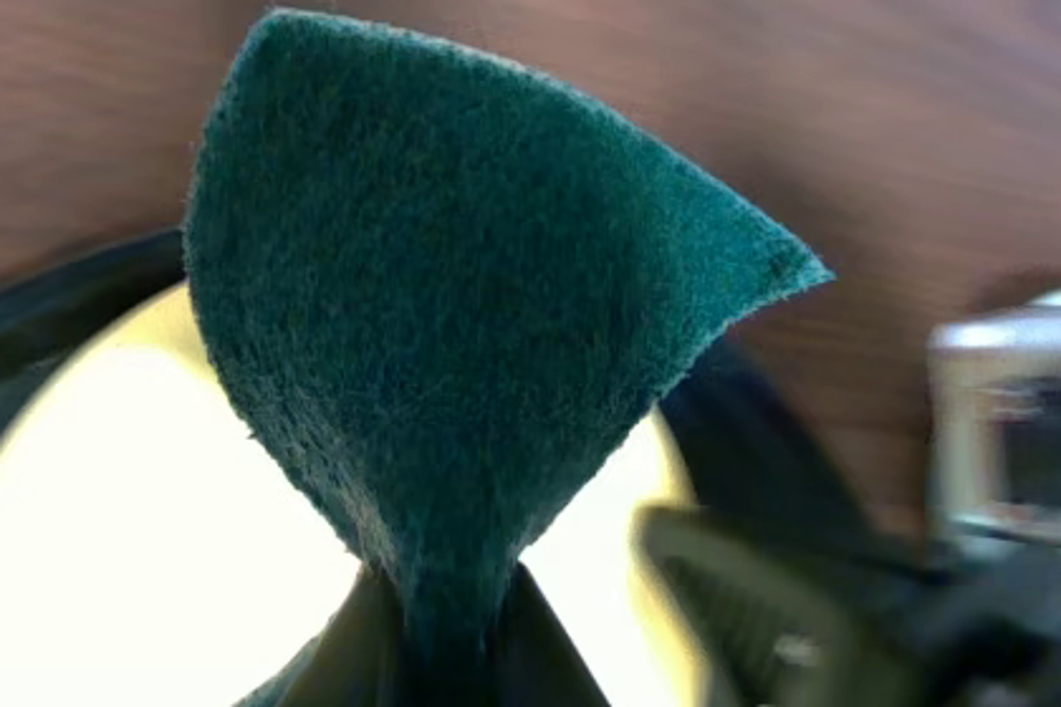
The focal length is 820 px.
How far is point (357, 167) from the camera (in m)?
0.086
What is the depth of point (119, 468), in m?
0.194
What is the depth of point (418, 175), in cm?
8.5
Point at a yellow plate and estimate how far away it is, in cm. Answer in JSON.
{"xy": [145, 576], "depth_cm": 19.3}
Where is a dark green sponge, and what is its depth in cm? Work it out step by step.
Pixel: (476, 266)
Edges: (264, 445), (589, 99)
Apparent size = √((589 − 264)² + (445 − 99)²) = 475 px
Real size ≈ 5.1 cm
Distance = focal length × real size ÷ apparent size = 820 × 5.1 ÷ 475 = 8.8 cm
